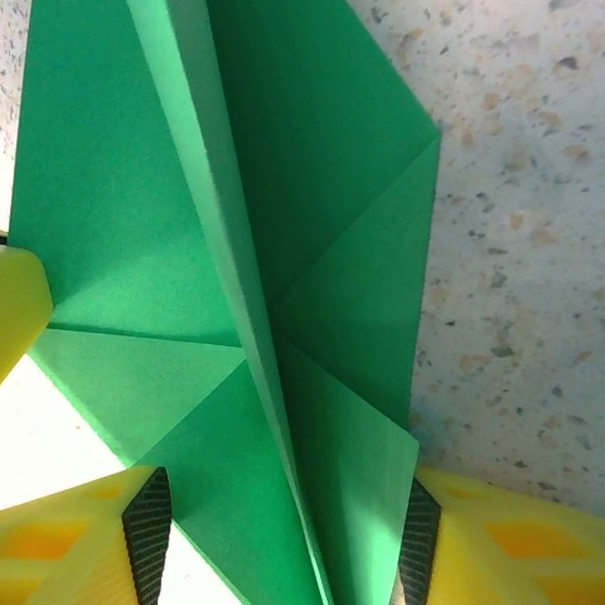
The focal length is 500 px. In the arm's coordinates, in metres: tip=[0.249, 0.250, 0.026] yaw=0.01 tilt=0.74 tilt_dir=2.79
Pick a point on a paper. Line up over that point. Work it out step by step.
Paper: pixel (264, 194)
Going straight down, the gripper lands at: (306, 472)
Offset right in the picture ≈ -0.014 m
Offset up in the picture ≈ 0.054 m
Picture right, in the arm's axes = (cos(yaw), sin(yaw)) = (cos(0.01), sin(0.01)) = (1.000, 0.010)
Picture up, in the arm's axes = (-sin(yaw), cos(yaw)) = (-0.010, 1.000)
Move = offset right · picture right + offset up · picture up = -0.014 · (1.000, 0.010) + 0.054 · (-0.010, 1.000) = (-0.015, 0.054) m
Target = tip + move = (0.249, 0.250) + (-0.015, 0.054) = (0.234, 0.304) m
Length of the move = √((-0.015)² + 0.054²) = 0.056 m
Lined up to begin with (within 0.02 m)? 0.056 ≥ 0.02, so no
